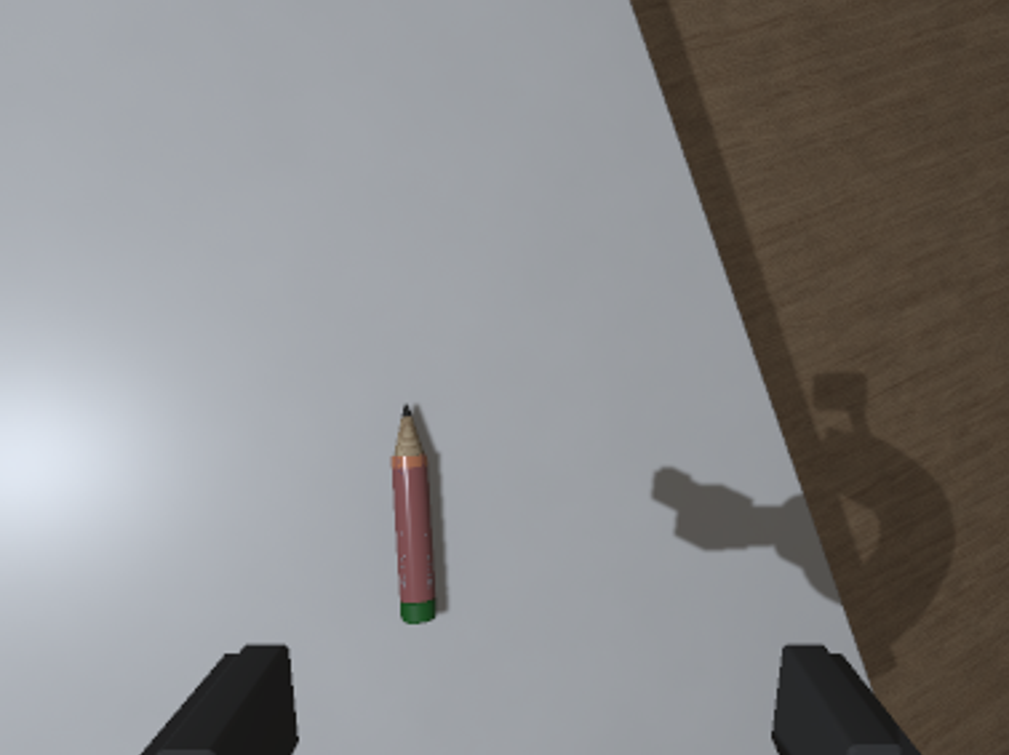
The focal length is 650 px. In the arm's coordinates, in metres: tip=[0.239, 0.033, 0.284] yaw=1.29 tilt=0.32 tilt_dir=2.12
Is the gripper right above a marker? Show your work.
Marker: at (412, 524)
Where the gripper would land: (434, 504)
Offset right in the picture ≈ -0.010 m
Offset up in the picture ≈ -0.007 m
Picture right, in the arm's axes = (cos(yaw), sin(yaw)) = (cos(1.29), sin(1.29)) = (0.277, 0.961)
Picture up, in the arm's axes = (-sin(yaw), cos(yaw)) = (-0.961, 0.277)
Move = offset right × picture right + offset up × picture up = -0.010 × (0.277, 0.961) + (-0.007) × (-0.961, 0.277) = (0.004, -0.012) m
Goal = tip + move = (0.239, 0.033) + (0.004, -0.012) = (0.243, 0.021) m
Length of the move = √(0.004² + (-0.012)²) = 0.013 m
Lined up (within 0.02 m)? 0.013 < 0.02, so yes
